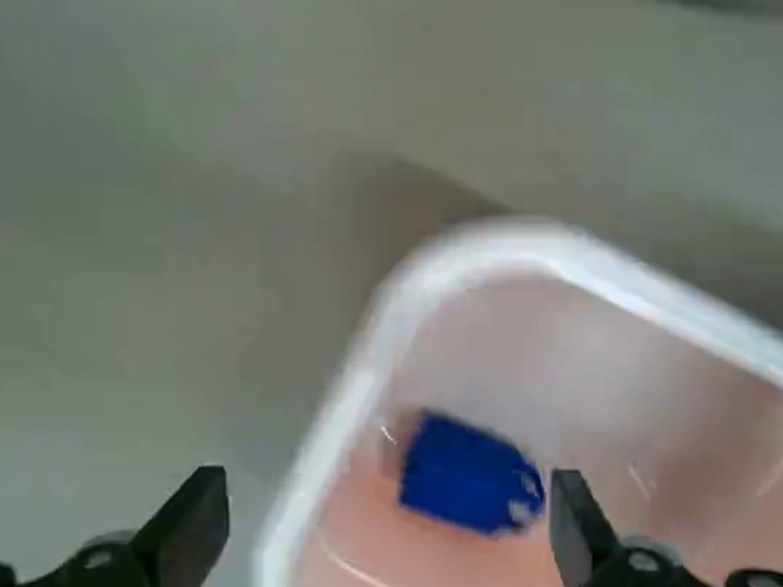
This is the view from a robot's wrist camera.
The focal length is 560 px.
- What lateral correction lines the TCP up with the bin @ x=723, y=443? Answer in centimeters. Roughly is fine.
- 21 cm right
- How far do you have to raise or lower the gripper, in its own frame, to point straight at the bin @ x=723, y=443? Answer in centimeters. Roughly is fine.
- 8 cm down
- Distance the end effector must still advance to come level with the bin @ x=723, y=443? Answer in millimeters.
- 222 mm
